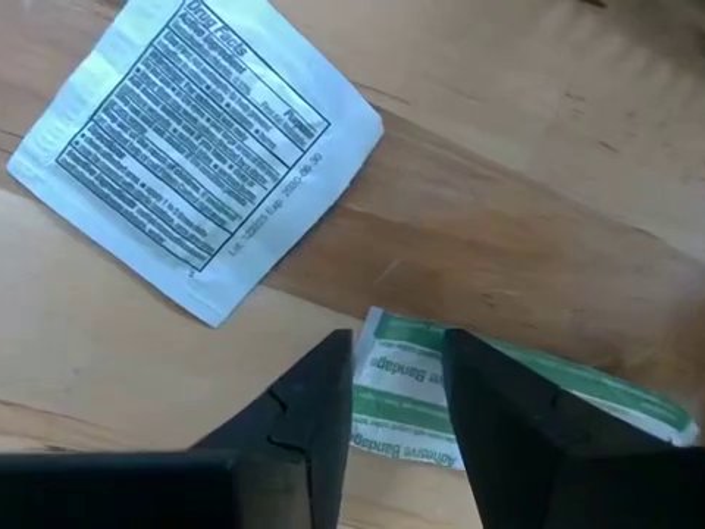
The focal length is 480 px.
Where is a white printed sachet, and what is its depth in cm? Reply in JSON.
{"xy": [196, 155], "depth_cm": 10.1}
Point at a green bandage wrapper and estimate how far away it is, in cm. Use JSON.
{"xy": [614, 396], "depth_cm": 12.4}
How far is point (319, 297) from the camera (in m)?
0.114
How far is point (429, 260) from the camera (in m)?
0.116
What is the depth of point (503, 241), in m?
0.117
